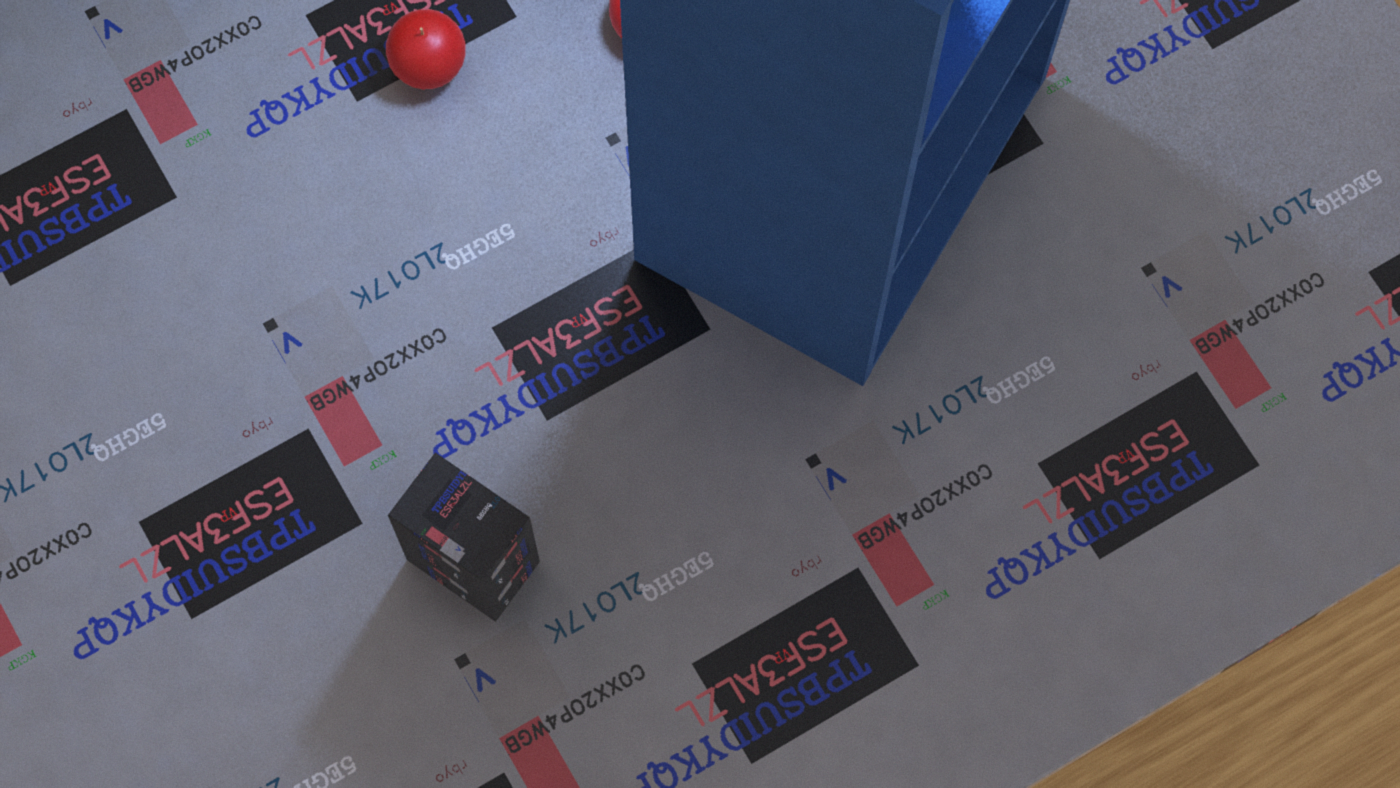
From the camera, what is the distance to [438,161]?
231.9cm

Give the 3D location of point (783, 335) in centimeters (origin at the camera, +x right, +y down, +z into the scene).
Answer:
(7.0, -4.9, 225.6)

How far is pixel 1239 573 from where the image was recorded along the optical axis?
221.7 cm

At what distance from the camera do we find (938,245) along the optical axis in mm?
2283

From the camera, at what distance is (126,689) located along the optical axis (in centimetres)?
218.5

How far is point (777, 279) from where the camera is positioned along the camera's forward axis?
213.7 cm

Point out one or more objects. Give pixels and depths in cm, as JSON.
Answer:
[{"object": "box", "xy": [465, 536], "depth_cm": 206.9}]

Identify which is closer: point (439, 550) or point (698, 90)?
point (698, 90)

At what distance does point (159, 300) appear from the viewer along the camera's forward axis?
228.1 cm

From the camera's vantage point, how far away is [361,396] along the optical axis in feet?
7.406

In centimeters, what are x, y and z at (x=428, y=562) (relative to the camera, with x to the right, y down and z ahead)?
(-21.6, 13.4, 215.2)

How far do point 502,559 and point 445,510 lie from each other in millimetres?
58

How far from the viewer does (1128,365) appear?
2.268m

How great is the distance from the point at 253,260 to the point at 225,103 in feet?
0.482

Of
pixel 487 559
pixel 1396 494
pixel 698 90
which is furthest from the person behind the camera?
pixel 1396 494

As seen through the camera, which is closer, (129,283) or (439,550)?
(439,550)

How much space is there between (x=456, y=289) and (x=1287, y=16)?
76.2 cm

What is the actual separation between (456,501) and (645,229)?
0.948ft
